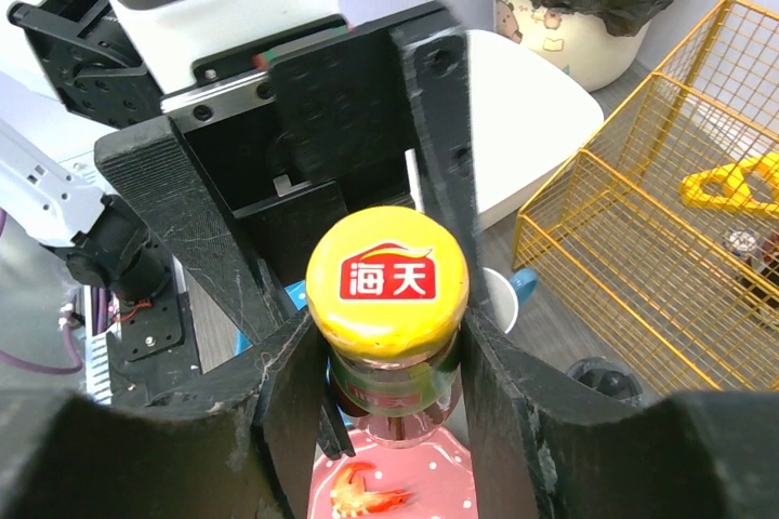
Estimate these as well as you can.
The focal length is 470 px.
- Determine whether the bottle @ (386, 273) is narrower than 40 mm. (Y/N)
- Y.
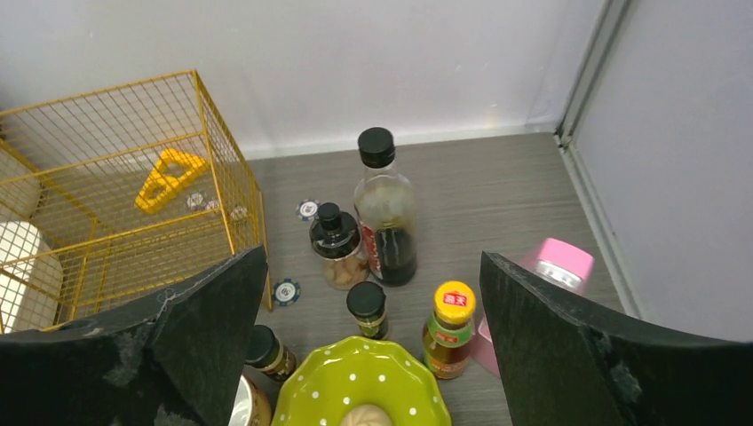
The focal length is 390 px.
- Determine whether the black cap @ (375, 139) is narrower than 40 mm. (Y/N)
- Y.
